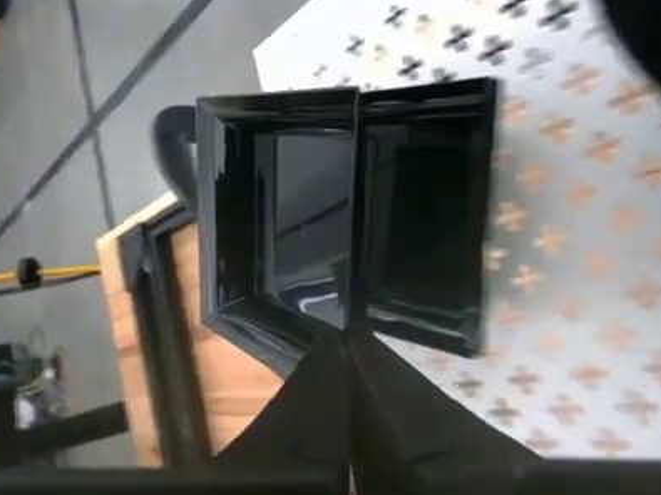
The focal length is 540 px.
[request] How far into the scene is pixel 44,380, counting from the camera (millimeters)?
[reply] Its depth is about 3538 mm.
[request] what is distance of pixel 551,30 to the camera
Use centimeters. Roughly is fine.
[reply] I'd estimate 13 cm.
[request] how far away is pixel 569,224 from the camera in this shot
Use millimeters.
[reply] Its depth is about 128 mm.
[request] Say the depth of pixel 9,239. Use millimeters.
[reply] Approximately 3791 mm.
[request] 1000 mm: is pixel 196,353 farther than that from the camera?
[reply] no
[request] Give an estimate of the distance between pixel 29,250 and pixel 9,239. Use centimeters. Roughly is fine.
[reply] Roughly 43 cm in a straight line.
